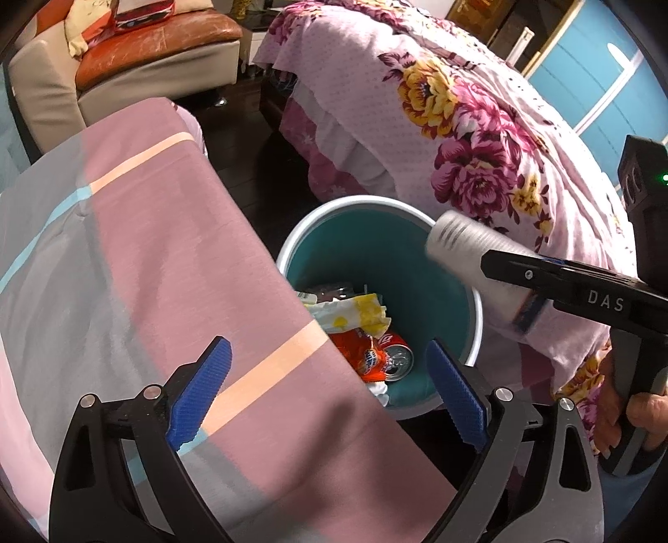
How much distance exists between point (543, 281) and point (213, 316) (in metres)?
0.194

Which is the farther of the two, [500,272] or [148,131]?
[148,131]

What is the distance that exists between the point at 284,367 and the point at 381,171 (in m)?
0.369

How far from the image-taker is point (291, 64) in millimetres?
411

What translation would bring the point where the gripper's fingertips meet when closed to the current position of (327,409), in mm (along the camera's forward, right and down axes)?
(7, 0, 47)

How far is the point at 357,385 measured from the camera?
0.487 feet

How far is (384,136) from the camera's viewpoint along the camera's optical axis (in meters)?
0.358

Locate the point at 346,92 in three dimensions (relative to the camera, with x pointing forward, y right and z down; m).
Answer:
(0.361, 0.034, -0.307)

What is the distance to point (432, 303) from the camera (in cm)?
33.5

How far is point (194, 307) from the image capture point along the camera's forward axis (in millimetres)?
140

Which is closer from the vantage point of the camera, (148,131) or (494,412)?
(494,412)

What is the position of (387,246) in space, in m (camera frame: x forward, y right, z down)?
(0.339, 0.082, -0.035)

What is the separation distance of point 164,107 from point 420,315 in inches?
17.38

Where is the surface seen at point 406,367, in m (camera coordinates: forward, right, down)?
(0.314, 0.106, 0.128)

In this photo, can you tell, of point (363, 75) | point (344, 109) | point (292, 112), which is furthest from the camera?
point (292, 112)

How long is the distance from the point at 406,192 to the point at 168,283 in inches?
13.26

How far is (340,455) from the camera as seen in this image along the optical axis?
127 mm

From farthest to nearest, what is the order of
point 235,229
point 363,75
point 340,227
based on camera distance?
point 363,75 > point 340,227 > point 235,229

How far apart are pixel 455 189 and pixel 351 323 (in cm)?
22.4

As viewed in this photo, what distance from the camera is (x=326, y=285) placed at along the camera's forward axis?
38.2cm

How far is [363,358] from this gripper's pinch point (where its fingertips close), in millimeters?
154

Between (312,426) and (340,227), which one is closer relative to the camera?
(312,426)

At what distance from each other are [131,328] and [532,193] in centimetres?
40.6

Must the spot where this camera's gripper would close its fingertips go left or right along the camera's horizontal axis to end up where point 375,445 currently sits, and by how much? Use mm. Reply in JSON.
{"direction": "right", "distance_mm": 31}

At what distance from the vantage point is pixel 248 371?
13.5 centimetres

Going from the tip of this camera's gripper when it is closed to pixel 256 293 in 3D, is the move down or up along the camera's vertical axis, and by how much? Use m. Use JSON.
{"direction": "up", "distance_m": 0.022}

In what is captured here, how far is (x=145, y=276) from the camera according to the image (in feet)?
0.447
